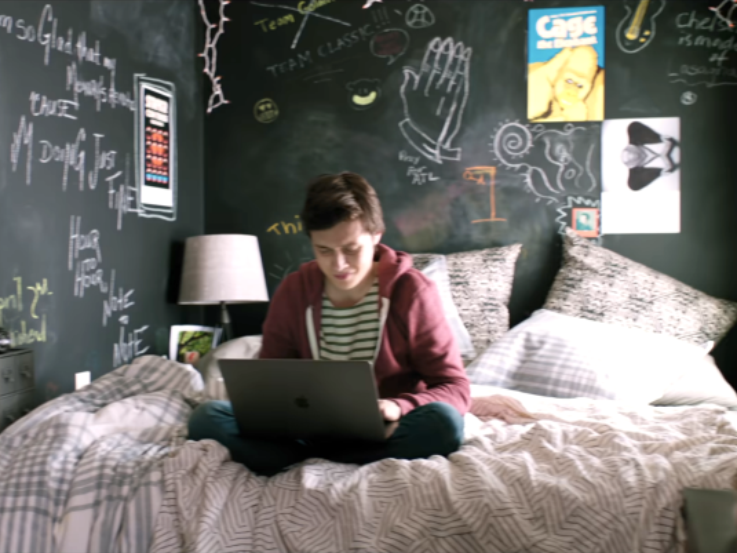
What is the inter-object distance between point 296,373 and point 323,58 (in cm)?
235

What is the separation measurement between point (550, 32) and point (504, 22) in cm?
19

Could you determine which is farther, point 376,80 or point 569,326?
point 376,80

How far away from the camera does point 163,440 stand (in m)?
2.05

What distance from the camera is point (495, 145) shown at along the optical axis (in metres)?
3.67

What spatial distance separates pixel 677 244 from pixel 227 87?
2014mm

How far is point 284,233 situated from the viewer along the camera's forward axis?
3.81 metres

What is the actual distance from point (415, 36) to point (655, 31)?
0.95 metres

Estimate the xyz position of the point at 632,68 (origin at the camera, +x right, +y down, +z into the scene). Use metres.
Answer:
(1.05, -0.83, 3.58)

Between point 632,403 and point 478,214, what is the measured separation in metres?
1.22

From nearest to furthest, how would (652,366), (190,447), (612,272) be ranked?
(190,447)
(652,366)
(612,272)

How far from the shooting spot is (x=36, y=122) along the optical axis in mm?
2498

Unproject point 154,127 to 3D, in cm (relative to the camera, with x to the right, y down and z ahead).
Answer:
(-85, -59, 335)

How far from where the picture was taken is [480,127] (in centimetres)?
367

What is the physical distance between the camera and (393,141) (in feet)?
12.3

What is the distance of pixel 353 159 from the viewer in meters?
3.76

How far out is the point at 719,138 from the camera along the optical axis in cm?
354

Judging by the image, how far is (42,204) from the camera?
99.5 inches

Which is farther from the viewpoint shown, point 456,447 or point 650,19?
point 650,19

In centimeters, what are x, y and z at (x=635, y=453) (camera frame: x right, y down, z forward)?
(55, 36, 184)

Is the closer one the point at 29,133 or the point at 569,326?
the point at 29,133

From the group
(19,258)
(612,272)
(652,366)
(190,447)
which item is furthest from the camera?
(612,272)

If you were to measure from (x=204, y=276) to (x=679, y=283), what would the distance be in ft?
6.08
